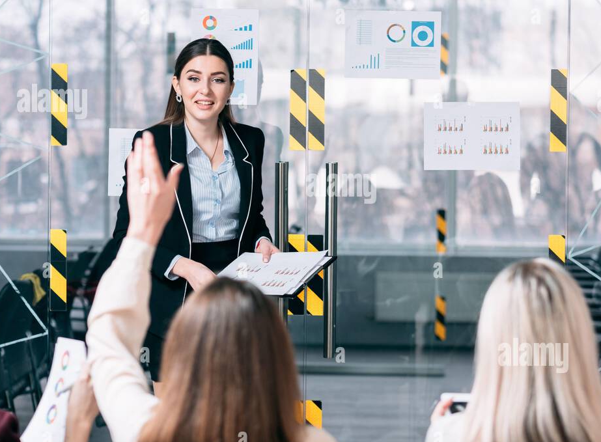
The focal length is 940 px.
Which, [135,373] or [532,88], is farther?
[532,88]

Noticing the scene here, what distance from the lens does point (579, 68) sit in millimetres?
3988

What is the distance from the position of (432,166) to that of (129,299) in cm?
170

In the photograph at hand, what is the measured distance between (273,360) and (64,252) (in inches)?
77.5

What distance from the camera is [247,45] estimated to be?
13.2 ft

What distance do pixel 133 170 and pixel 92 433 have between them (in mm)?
1437

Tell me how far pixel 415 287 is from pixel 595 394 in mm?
1745

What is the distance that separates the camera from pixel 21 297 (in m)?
4.12

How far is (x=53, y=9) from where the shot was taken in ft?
13.3

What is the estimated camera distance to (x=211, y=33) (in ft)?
13.2

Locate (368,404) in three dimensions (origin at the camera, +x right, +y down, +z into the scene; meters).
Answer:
(0.30, 0.79, 4.06)

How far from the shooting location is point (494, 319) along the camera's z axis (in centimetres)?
254

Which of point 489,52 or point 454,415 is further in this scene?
point 489,52

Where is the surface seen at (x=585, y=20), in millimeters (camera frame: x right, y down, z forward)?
(1222, -862, 3990)

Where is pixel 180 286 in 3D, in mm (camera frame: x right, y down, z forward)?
(-491, 268, 3864)

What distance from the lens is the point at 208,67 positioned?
12.7 ft

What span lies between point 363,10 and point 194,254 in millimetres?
1259

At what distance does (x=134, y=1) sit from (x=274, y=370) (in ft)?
7.22

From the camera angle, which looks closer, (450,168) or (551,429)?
(551,429)

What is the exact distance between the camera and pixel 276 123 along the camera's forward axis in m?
4.04

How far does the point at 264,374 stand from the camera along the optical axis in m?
2.39
